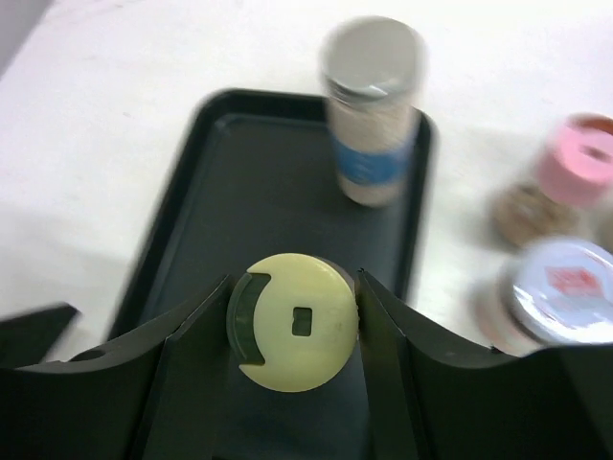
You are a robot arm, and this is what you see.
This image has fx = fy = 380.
Looking at this photo, what's the depth of the blue label seen at (372, 166)? I need it in metres. Answer in a sentence.
Answer: In camera coordinates, the blue label seen at (372, 166) has a depth of 0.28 m.
Report the depth value at the pink-capped jar seen at (572, 171). I need it in metres. Answer in a sentence.
Answer: The pink-capped jar seen at (572, 171) appears at a camera distance of 0.22 m.
Find the distance between the black tray seen at (192, 240) and the blue label seen at (372, 166). I need it in metres. Answer in a sentence.
Answer: Between the black tray seen at (192, 240) and the blue label seen at (372, 166), the distance is 0.19 m.
Say the depth of the white-purple-capped jar seen at (560, 292). I need it in metres. Answer in a sentence.
Answer: The white-purple-capped jar seen at (560, 292) is at a depth of 0.21 m.
The spot at pixel (496, 166) is how far from the camera? I need it in metres. Answer in a sentence.
Answer: Looking through the camera, the spot at pixel (496, 166) is about 0.34 m away.
What's the depth to the pale yellow cap seen at (306, 336)? I need it in metres. Answer in a sentence.
Answer: The distance from the camera to the pale yellow cap seen at (306, 336) is 0.13 m.
Relative to the camera, is the spot at pixel (324, 369) nearer than the black tray seen at (192, 240)? Return a boolean.
Answer: true
The spot at pixel (261, 148) and the spot at pixel (522, 289): which is further from the camera? Answer in a sentence.
Answer: In this photo, of the spot at pixel (261, 148) and the spot at pixel (522, 289), the more distant one is the spot at pixel (261, 148).
